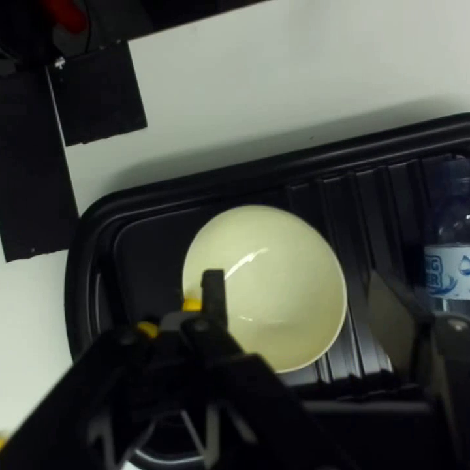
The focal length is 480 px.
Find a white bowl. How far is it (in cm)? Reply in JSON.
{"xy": [255, 242], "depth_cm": 24.2}
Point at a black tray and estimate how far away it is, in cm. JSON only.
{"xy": [351, 185], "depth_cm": 25.5}
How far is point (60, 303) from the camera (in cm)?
28.2
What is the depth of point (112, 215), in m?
0.250
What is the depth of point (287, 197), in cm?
25.8
